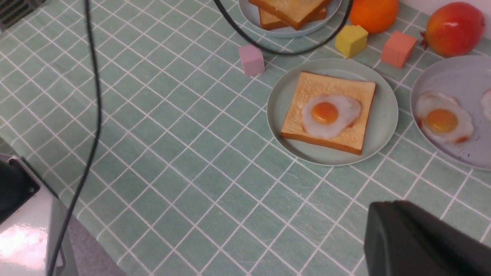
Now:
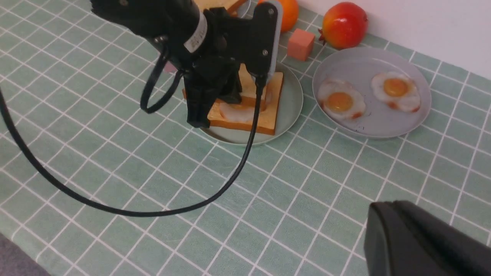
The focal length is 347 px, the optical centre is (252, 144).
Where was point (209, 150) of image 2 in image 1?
[287, 166]
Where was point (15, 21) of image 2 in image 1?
[104, 15]
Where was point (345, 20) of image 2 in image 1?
[456, 24]
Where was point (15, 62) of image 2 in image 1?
[104, 59]
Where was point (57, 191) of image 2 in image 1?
[139, 196]
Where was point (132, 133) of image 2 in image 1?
[211, 140]
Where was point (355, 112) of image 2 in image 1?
[460, 135]
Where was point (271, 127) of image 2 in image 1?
[358, 147]
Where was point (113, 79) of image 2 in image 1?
[195, 81]
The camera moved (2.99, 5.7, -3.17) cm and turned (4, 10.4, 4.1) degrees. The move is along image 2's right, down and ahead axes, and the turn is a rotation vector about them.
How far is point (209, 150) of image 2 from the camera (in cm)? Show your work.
In image 1: (287, 166)
Lens distortion: small
With the camera's turn undone = (287, 166) rotated by (-4, -10.4, -4.1) degrees = (226, 190)
Shift in y = 190 - 150 = 40 px
Pixels from centre = 190 - 144 = 46 px
Depth = (focal length * move down - pixels from centre * move ahead) / shift = (347 * 5.7 - 46 * (-3.17)) / 40 = (1977.9 - (-145.82)) / 40 = 2123.72 / 40 = 53.1 cm
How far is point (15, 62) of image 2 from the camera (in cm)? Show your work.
In image 1: (104, 59)
Lens distortion: small
With the camera's turn undone = (104, 59) rotated by (-4, -10.4, -4.1) degrees = (20, 91)
Shift in y = 91 - 62 = 29 px
Pixels from centre = 91 - 144 = -53 px
Depth = (focal length * move down - pixels from centre * move ahead) / shift = (347 * 5.7 - (-53) * (-3.17)) / 29 = (1977.9 - 168.01) / 29 = 1809.89 / 29 = 62.4 cm
